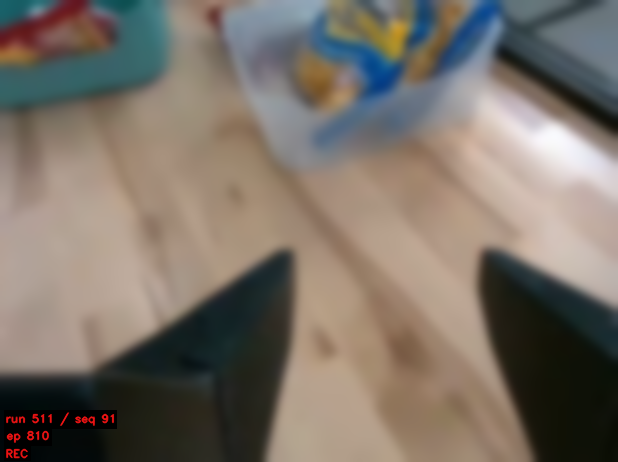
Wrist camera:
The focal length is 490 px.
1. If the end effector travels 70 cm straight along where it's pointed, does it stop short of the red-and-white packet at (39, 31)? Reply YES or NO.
NO.
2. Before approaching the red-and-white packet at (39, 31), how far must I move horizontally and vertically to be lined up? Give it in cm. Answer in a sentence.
That's 27.1 cm to the left and 4.2 cm up.
